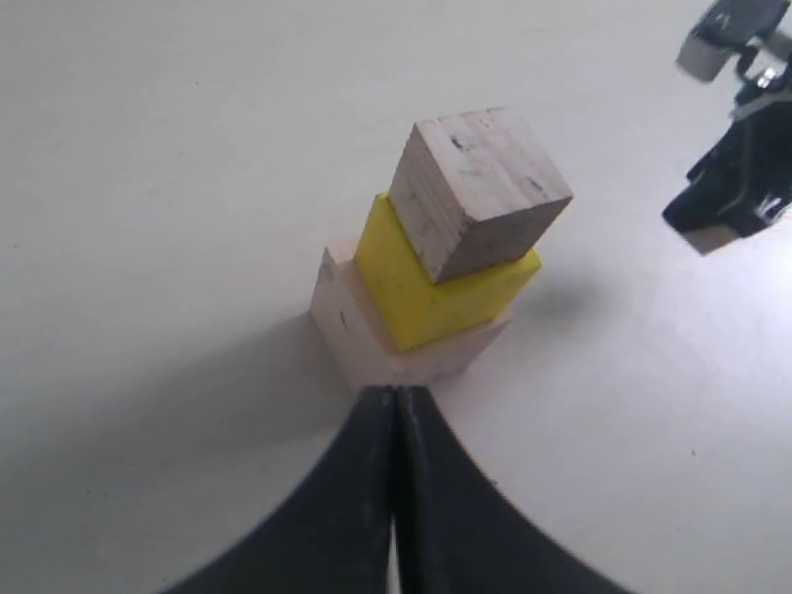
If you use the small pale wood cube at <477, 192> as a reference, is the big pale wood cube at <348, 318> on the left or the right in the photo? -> Left.
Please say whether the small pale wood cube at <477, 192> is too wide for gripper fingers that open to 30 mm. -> Yes.
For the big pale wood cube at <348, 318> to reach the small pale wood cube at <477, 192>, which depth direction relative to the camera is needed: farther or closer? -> Closer.
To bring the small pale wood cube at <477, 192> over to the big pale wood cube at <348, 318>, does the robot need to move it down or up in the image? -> Down.
